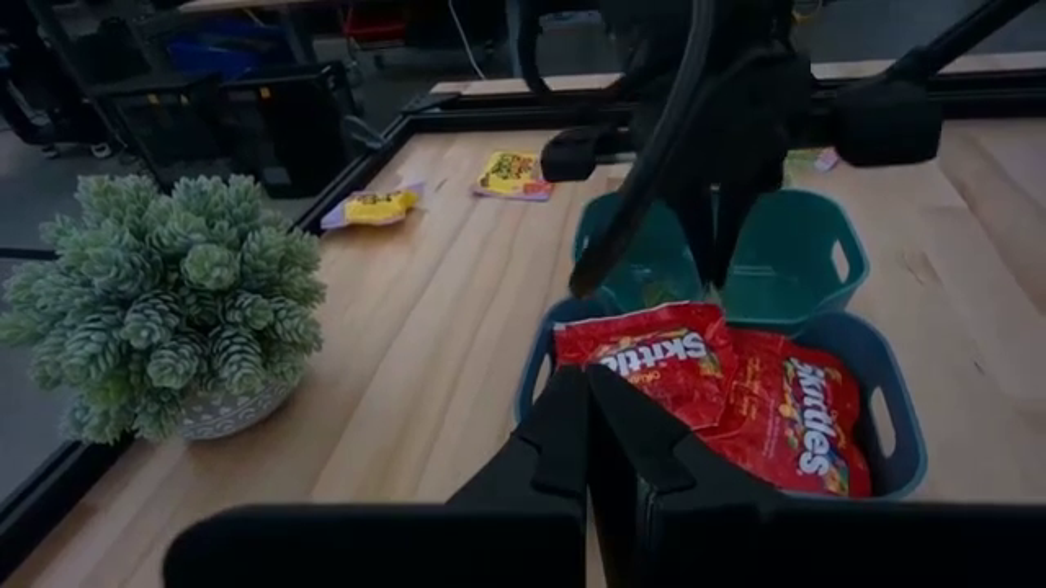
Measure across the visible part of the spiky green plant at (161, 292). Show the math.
True span ≈ 12.2 cm
Endpoints: (161, 195), (161, 438)
Apparent span = 438 - 195 = 243 px
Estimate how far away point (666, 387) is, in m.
0.22
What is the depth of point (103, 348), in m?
0.22
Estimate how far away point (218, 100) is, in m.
2.30
